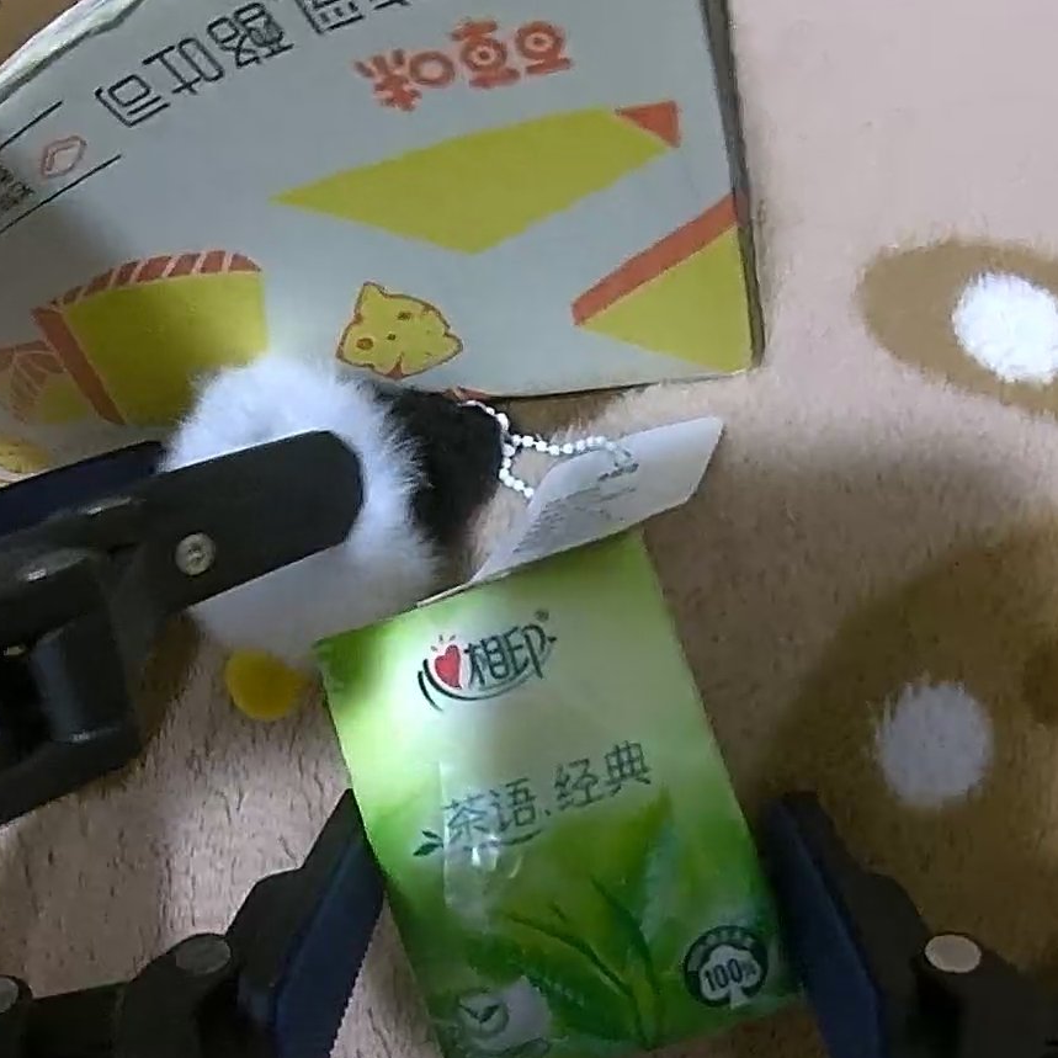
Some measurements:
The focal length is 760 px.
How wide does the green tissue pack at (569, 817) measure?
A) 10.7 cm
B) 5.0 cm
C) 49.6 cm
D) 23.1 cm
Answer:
B
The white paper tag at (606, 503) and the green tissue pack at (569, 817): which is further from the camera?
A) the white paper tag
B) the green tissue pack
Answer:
A
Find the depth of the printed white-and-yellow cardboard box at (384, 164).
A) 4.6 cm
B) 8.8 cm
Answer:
B
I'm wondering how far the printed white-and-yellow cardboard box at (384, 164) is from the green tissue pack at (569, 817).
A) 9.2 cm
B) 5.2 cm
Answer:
A
